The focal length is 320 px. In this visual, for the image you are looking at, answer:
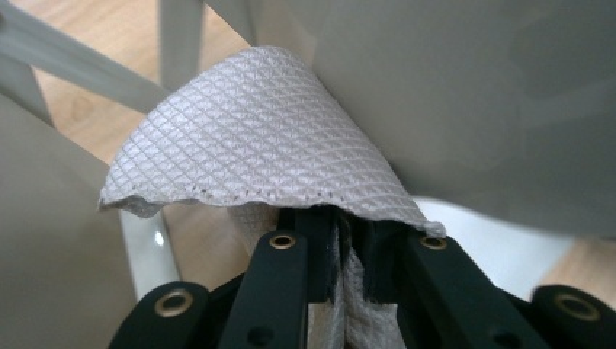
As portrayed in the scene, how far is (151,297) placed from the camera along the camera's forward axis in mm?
59

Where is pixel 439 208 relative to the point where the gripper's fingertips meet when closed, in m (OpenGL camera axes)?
(0.053, -0.009, -0.037)

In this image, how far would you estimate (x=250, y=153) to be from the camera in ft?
0.257

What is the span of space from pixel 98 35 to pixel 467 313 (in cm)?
22.8

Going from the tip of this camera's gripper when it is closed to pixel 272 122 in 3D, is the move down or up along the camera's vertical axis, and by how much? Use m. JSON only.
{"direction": "up", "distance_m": 0.021}

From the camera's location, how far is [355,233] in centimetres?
8.8

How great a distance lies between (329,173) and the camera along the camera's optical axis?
0.253 feet

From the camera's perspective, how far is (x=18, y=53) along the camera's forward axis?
0.073m

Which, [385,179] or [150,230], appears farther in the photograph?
[150,230]

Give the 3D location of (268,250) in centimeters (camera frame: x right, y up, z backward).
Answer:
(-0.9, -1.6, -6.8)

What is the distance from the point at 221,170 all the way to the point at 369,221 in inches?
1.54

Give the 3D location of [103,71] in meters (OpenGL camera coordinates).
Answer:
(-0.056, 0.028, -0.086)

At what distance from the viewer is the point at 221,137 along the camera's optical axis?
0.080 m

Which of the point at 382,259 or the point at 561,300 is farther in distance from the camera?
the point at 382,259

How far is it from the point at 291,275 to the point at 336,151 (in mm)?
34

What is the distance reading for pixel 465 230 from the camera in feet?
0.485

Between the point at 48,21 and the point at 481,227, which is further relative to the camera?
the point at 48,21

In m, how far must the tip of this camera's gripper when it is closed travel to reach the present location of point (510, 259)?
0.094

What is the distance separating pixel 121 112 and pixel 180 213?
0.221 ft

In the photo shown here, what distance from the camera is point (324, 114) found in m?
0.086

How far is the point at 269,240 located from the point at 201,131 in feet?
0.109

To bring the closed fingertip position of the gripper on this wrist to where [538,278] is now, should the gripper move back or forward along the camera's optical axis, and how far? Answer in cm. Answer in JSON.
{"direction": "forward", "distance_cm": 2.7}

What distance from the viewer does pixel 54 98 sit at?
171 mm

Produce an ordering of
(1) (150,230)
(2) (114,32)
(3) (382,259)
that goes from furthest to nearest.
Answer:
1. (2) (114,32)
2. (1) (150,230)
3. (3) (382,259)

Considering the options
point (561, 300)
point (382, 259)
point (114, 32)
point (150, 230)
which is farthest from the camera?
point (114, 32)

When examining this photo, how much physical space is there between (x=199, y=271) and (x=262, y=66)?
0.098 meters

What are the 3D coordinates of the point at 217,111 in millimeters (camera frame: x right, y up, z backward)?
(-24, 17, -82)
